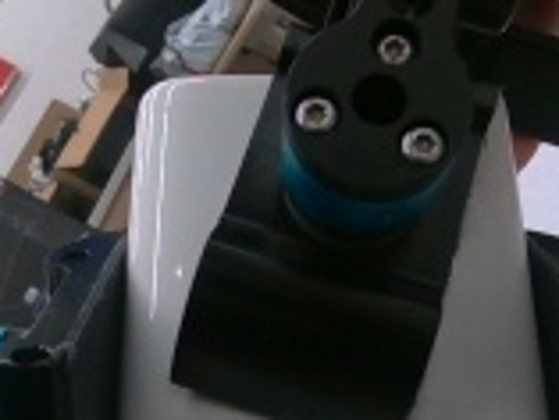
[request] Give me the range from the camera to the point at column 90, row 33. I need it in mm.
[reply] 3700 millimetres or so.
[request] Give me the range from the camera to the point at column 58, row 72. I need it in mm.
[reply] 3589 millimetres or so.
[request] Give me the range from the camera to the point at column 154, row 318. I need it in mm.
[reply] 86 millimetres or so.
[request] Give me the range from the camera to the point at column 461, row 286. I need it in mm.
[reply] 88 millimetres or so.
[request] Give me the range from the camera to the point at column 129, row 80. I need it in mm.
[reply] 3022 millimetres or so.
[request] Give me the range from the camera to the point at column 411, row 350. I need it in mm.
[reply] 75 millimetres or so.
